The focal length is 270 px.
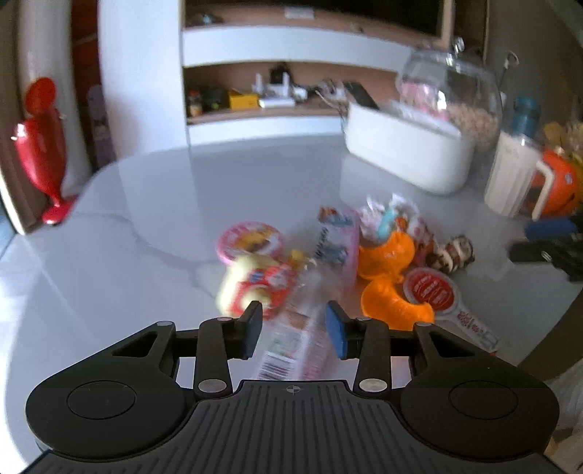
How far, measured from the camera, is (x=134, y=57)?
3.687 feet

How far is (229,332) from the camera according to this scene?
95 millimetres

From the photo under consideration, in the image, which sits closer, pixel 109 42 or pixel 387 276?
pixel 387 276

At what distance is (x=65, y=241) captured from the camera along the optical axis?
10.74 inches

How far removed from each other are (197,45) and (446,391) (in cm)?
172.5

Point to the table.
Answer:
(128, 237)

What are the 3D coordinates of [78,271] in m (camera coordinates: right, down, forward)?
(-0.237, 0.036, 0.234)

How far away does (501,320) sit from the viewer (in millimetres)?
189

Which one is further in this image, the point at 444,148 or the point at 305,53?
the point at 305,53

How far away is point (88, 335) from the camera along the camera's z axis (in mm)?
176

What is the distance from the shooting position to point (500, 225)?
31.4cm

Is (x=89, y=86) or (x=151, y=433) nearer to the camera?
(x=151, y=433)

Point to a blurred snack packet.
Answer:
(291, 346)

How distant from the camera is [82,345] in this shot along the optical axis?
0.548ft

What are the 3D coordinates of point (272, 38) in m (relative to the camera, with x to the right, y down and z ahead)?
(-0.092, -1.180, 1.266)

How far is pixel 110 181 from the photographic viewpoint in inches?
16.11

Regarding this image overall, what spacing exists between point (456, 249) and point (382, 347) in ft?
0.688

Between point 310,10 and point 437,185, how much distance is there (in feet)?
5.376

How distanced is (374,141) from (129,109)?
156.8 centimetres
